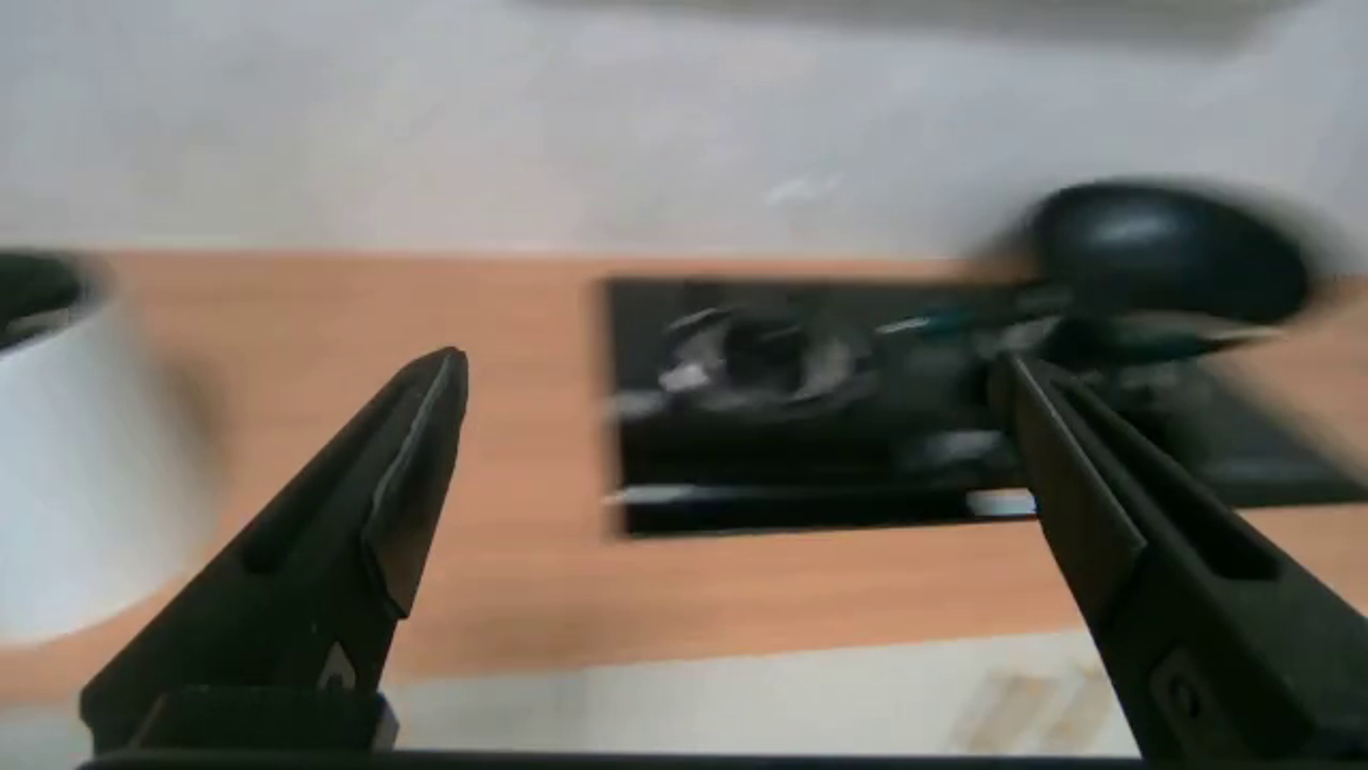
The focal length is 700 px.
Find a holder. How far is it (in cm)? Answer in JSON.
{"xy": [52, 471], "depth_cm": 39.6}
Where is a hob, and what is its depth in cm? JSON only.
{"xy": [920, 418], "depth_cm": 63.9}
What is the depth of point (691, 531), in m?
0.519
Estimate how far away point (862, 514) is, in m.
0.547
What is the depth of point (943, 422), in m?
0.637
